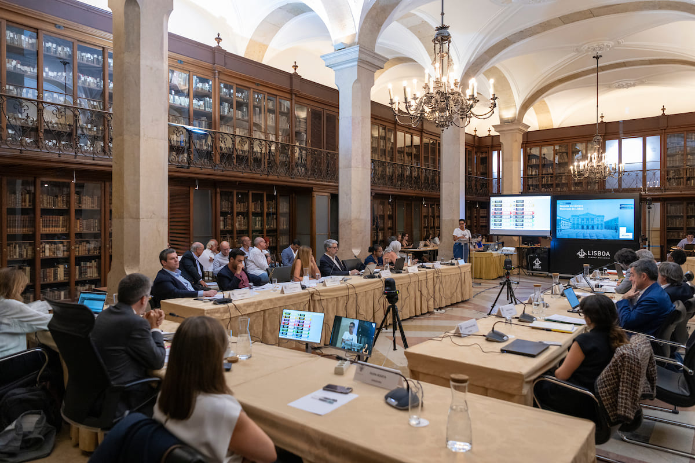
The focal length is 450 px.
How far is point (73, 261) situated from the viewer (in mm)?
7684

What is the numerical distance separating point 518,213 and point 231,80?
7.82 m

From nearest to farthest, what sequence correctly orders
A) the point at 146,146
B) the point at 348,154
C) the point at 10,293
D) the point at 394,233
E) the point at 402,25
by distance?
the point at 10,293 < the point at 146,146 < the point at 348,154 < the point at 402,25 < the point at 394,233

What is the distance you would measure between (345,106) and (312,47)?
5.20m

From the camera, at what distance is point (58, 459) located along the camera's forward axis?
9.94 feet

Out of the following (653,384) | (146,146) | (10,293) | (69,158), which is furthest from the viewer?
(69,158)

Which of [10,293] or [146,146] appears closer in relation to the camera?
[10,293]

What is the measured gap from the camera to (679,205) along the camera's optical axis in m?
15.4

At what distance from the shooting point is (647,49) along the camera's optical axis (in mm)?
12398

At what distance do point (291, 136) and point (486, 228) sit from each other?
10.9 meters

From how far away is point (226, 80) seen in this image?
10.1 meters

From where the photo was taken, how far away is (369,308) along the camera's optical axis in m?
6.26

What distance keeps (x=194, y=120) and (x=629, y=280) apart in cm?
841

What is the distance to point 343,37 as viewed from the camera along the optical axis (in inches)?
350

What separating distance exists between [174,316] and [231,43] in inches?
345

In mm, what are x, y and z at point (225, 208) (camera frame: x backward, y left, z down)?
(-10242, 2812, -539)

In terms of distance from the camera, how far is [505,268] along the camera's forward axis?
712 cm

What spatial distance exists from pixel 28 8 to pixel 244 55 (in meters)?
5.03

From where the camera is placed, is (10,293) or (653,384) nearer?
(653,384)

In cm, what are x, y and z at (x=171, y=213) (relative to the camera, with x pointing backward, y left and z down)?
(-920, 364, -38)

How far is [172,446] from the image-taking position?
52.9 inches

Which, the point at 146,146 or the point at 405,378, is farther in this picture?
the point at 146,146

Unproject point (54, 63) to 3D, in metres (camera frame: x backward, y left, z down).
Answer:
(-7.48, 4.91, -2.81)
